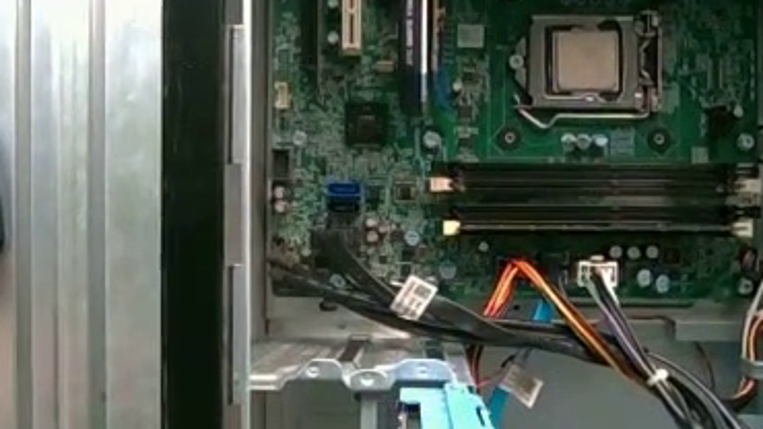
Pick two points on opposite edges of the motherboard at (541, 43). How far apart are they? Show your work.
Physical size: about 24.2 cm
Opposite edges: (273, 43), (755, 43)
Size in pixels = 755 - 273 = 482 px
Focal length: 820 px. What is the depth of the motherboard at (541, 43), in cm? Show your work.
Depth = focal length * physical size / size in pixels = 820 * 24.2 / 482 = 41.2 cm
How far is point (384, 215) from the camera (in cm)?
40.8
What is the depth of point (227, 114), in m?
0.26
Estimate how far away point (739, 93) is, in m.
0.41
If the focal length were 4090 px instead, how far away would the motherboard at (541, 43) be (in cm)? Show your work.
Depth = focal length * physical size / size in pixels = 4090 * 24.2 / 482 = 205.3 cm
